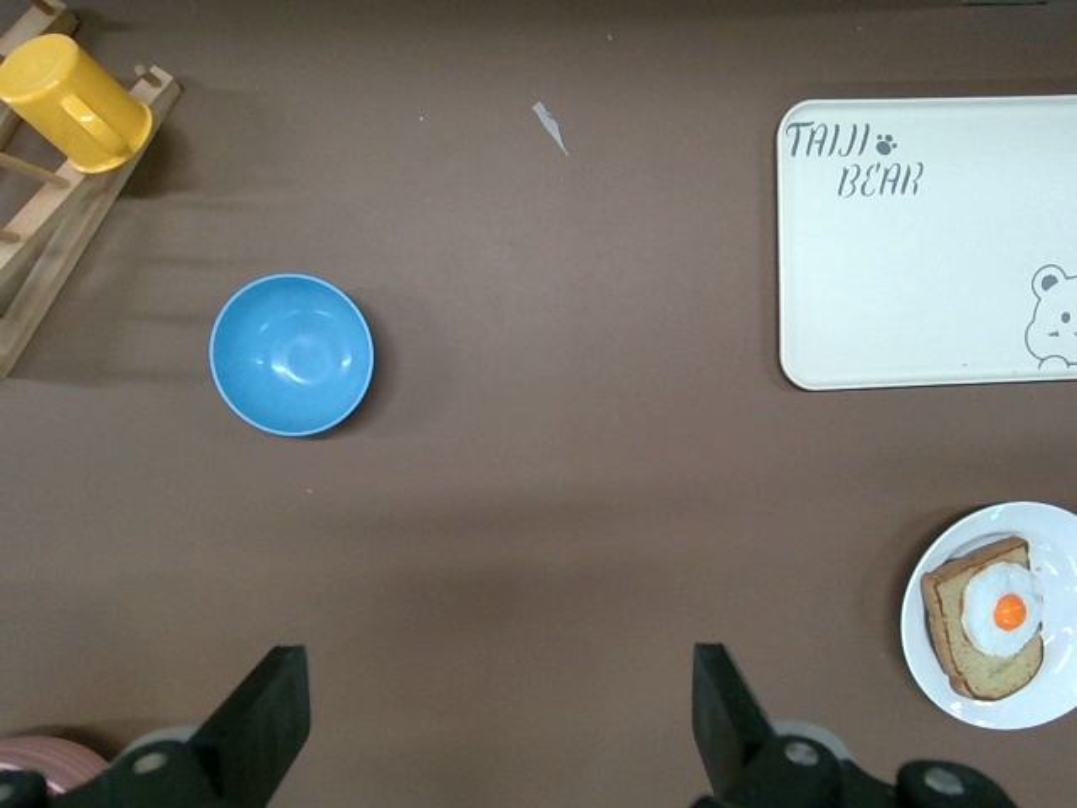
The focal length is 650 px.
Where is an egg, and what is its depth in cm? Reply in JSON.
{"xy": [1003, 593], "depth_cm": 60.8}
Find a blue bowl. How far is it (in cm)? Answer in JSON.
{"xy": [290, 340], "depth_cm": 57.6}
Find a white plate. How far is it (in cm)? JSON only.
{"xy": [1049, 526], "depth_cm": 61.8}
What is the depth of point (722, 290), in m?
0.609
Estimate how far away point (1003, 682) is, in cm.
62.1
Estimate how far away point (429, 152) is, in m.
0.586
